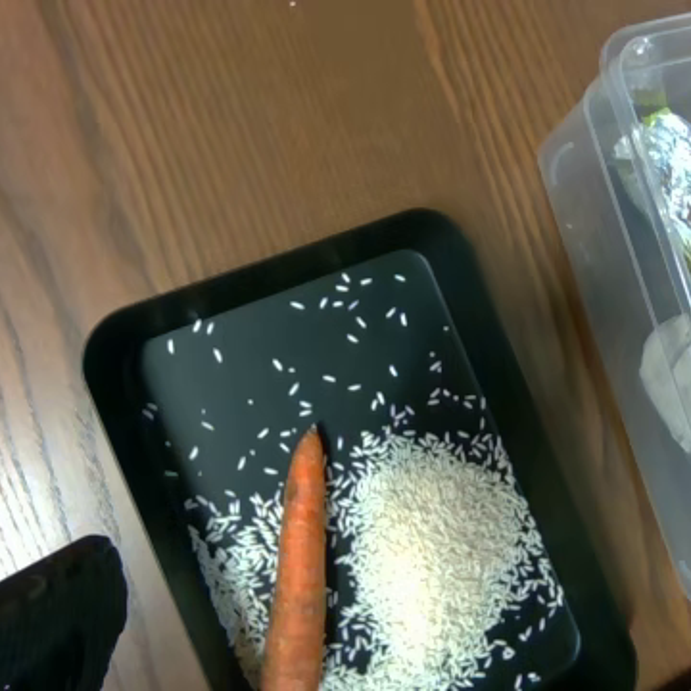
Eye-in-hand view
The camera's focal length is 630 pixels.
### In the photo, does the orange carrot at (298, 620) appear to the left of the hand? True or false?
True.

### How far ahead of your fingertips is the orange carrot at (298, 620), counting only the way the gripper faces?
0.135 metres or so.

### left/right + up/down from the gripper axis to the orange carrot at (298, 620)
Go 0.054 metres left and 0.173 metres down.

